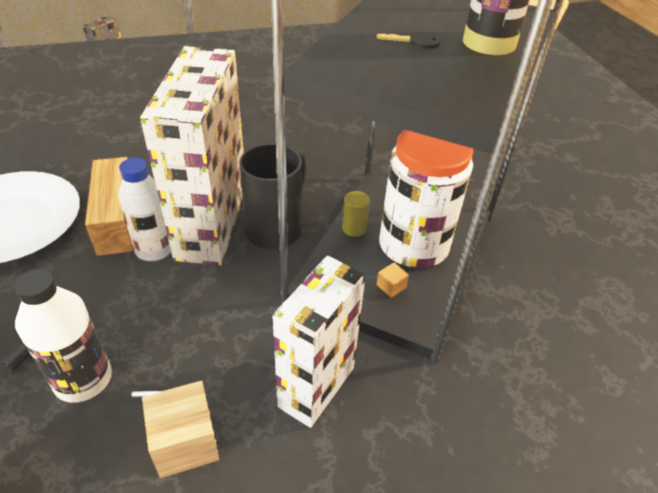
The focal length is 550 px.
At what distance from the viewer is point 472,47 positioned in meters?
0.49

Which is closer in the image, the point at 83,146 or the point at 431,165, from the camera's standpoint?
the point at 431,165

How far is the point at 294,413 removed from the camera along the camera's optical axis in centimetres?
54.2

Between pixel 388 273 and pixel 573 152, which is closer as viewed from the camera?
pixel 388 273

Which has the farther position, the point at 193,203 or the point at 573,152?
the point at 573,152

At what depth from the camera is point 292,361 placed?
18.83 inches

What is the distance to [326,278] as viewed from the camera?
478mm

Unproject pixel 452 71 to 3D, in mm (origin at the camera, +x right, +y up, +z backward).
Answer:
(104, 147, -463)

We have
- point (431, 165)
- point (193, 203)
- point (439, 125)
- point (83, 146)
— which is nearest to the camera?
point (439, 125)

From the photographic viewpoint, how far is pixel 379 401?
56.5 cm

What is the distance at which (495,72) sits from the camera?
46.5cm

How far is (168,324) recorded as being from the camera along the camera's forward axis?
623mm

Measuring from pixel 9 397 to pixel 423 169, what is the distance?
1.566 feet

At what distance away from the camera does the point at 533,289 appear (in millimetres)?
682

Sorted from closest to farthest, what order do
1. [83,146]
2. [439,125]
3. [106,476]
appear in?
[439,125] < [106,476] < [83,146]

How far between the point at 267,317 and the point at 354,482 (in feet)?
0.68

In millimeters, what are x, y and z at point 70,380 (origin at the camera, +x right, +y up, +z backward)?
(-246, -128, -524)

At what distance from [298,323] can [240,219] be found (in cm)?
33.8

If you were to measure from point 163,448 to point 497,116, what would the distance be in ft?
1.25

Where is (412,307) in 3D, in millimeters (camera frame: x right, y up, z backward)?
(96, -70, -631)

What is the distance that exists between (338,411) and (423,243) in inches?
8.40

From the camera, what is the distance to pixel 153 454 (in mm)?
469

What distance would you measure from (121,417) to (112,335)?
0.340ft
